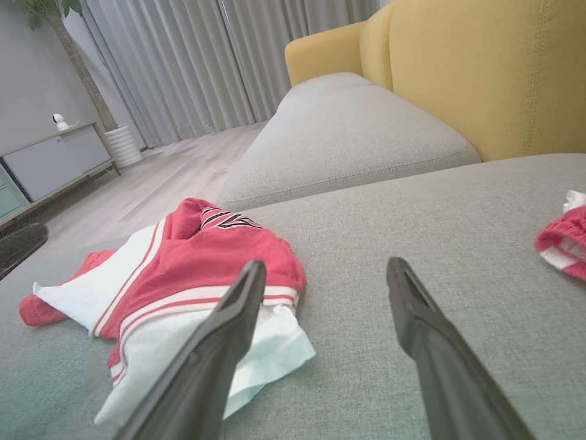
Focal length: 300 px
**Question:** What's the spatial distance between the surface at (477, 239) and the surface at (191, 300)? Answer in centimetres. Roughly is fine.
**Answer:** 23 cm

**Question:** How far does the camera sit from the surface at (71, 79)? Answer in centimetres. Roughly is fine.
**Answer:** 309 cm

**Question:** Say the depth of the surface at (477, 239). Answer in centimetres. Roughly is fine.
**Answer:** 24 cm

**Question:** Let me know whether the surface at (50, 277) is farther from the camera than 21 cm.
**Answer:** yep

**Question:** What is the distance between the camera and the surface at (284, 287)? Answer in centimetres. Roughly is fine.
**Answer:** 21 cm

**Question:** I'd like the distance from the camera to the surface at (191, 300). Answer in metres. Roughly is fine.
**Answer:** 0.20 m

